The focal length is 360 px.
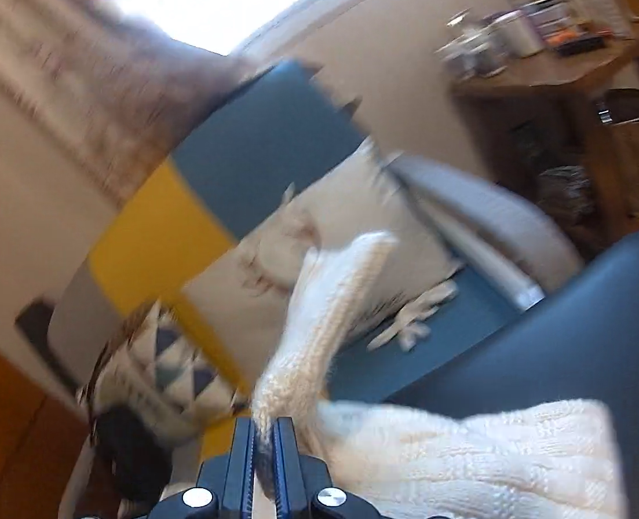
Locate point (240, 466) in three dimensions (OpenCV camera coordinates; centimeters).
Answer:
(-2.0, 5.6, 8.3)

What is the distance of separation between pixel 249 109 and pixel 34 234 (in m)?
0.886

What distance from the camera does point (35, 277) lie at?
1013 mm

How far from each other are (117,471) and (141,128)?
894mm

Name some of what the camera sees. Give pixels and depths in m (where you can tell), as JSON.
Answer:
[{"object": "sweater", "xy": [502, 483]}, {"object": "knit sleeve", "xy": [328, 321], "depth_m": 0.143}]

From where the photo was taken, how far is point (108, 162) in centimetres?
85.2

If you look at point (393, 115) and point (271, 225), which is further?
point (393, 115)

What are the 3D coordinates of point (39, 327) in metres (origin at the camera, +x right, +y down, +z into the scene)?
(-0.966, 0.194, 0.946)

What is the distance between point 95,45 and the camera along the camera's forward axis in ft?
2.026

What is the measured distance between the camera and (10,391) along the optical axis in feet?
3.340

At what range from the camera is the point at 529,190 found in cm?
97.2

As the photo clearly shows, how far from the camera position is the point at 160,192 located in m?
0.790

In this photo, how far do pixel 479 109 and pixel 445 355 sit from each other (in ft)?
2.606

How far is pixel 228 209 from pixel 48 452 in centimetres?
130.2

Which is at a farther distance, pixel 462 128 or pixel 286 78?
pixel 462 128

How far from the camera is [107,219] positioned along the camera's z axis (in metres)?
0.993

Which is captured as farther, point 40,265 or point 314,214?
point 40,265

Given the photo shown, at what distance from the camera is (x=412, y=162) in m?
0.726
